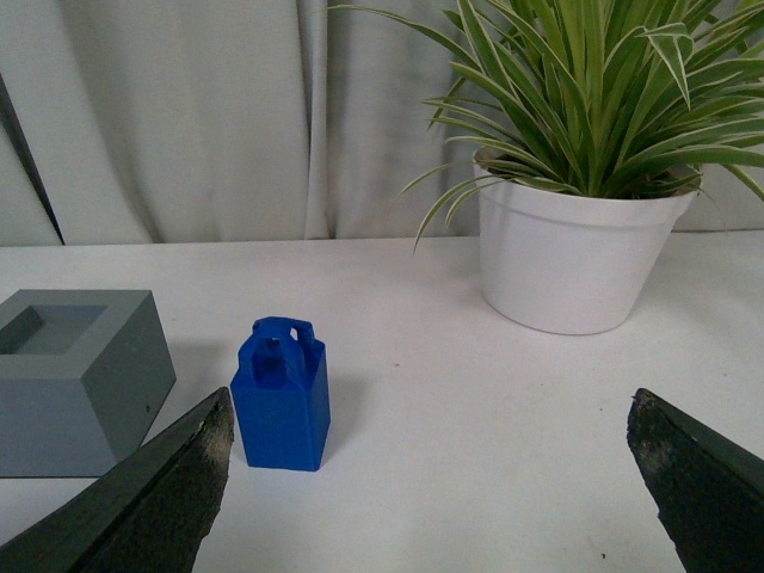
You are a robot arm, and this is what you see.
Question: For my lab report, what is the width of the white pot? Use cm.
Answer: Approximately 14.2 centimetres.

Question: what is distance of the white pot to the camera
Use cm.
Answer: Its depth is about 36.7 centimetres.

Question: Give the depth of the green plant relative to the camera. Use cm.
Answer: 33.4 centimetres.

